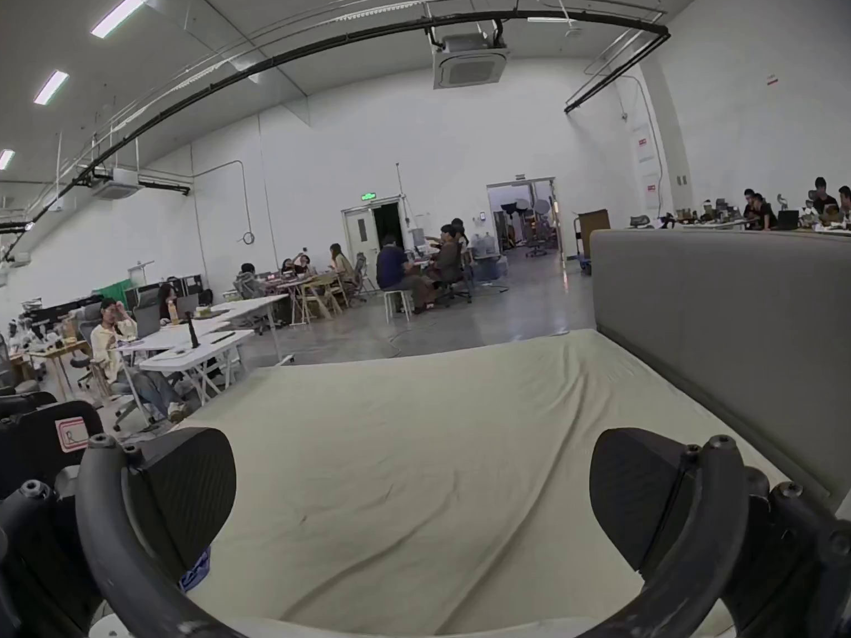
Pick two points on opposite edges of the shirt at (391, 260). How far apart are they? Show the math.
Physical size ≈ 55.6 cm
Edges: (391, 245), (391, 285)
Size in the image = 285 − 245 = 40 px
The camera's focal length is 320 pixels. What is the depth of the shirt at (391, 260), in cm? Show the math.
Distance = focal length × physical size ÷ size in the image = 320 × 55.6 ÷ 40 = 444.8 cm
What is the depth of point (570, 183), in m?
6.81
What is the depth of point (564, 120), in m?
6.58
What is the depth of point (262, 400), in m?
1.30
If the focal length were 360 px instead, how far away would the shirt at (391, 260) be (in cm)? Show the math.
Distance = focal length × physical size ÷ size in the image = 360 × 55.6 ÷ 40 = 500.4 cm
